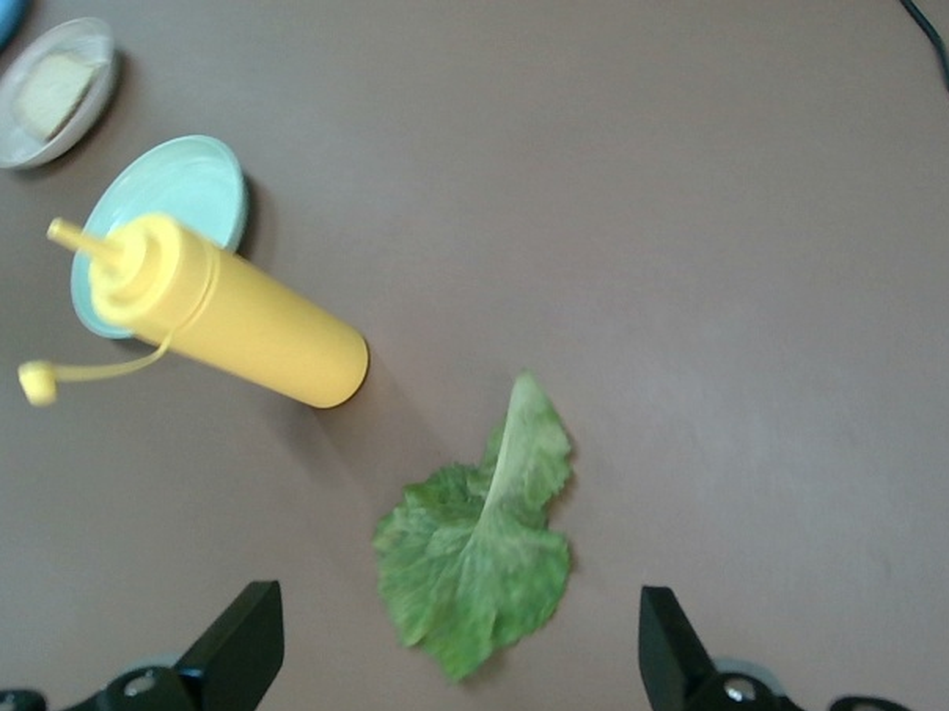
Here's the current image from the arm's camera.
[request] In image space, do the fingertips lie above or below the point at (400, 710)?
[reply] above
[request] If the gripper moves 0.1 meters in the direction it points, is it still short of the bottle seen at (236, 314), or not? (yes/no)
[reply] yes
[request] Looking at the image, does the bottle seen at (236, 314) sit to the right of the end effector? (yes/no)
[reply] no
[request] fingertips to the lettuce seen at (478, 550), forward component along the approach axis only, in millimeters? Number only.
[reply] 177
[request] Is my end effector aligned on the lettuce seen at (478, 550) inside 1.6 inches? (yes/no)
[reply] no
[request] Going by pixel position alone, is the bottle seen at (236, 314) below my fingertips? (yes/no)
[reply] no
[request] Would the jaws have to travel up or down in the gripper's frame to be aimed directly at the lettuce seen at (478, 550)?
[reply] down
